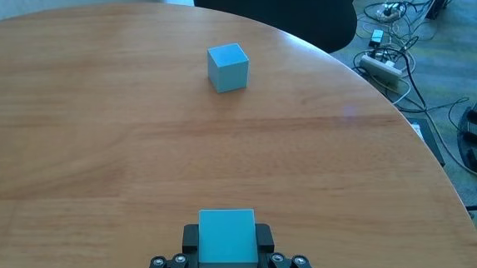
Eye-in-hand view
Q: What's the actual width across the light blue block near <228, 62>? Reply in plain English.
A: Measured across, the light blue block near <228, 62> comes to 3.8 cm.
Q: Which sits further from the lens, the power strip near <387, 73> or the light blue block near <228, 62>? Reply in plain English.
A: Seen from the camera, of the light blue block near <228, 62> and the power strip near <387, 73> the further one is the power strip.
